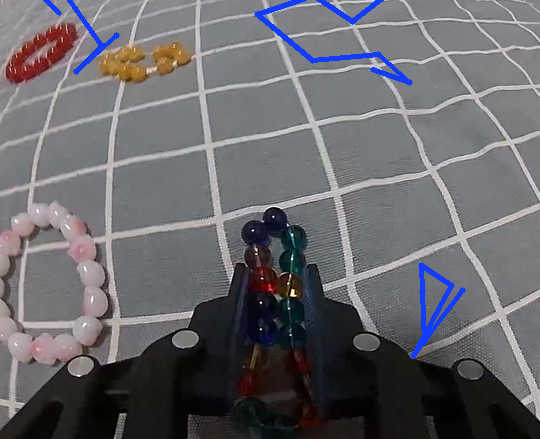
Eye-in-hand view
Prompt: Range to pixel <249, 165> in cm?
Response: 14.8 centimetres

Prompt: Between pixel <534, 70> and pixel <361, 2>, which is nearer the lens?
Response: Pixel <534, 70>

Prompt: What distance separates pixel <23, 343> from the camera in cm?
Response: 10.6 centimetres

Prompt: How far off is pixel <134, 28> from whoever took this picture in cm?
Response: 21.5 centimetres

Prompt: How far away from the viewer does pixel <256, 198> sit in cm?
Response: 14.0 centimetres

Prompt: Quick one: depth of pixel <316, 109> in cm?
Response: 16.0 centimetres

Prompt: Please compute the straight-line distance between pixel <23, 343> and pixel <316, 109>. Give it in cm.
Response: 17.1 centimetres

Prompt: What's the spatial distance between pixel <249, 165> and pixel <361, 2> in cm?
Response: 16.3 centimetres

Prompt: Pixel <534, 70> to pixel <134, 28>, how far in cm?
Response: 29.0 centimetres

